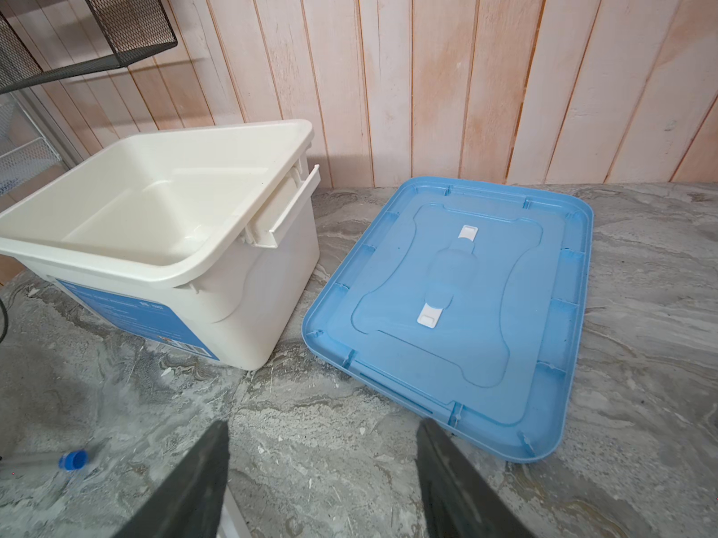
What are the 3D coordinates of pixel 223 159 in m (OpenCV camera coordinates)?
(-0.184, -0.138, 0.384)

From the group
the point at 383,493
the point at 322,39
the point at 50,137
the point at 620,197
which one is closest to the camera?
the point at 383,493

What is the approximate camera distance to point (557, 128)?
0.430m

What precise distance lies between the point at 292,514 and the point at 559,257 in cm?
36.5

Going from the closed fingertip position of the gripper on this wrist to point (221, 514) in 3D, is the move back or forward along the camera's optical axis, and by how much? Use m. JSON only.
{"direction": "back", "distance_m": 0.029}

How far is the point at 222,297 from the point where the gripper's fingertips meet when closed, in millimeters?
166

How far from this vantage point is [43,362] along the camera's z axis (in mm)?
361

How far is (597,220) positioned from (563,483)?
0.997 ft

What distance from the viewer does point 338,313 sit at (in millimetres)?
354

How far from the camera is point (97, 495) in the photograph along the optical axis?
0.253 metres

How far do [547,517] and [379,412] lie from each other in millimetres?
129

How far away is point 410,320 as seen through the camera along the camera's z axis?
0.338 m

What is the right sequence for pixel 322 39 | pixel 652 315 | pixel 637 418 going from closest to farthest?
1. pixel 637 418
2. pixel 652 315
3. pixel 322 39

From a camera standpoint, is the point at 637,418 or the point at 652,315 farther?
the point at 652,315

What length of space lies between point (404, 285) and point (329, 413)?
16.1 cm

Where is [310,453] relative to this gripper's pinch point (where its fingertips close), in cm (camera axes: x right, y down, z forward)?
(-3.1, 10.4, 17.0)

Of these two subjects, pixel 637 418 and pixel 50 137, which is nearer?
pixel 637 418

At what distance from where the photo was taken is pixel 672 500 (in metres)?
0.232

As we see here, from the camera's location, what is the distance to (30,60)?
0.455 metres

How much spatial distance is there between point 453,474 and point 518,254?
0.355 metres

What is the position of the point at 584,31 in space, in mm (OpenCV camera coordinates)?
(245, -247, 364)

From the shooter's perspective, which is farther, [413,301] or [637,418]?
[413,301]

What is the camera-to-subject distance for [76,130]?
23.47 inches

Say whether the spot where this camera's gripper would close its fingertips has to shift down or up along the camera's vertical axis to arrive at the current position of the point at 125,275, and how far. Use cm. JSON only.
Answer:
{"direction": "up", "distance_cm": 4.5}

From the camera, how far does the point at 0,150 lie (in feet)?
1.650

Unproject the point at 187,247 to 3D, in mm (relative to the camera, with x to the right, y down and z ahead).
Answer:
(-297, -35, 485)

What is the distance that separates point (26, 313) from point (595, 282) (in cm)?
80.5
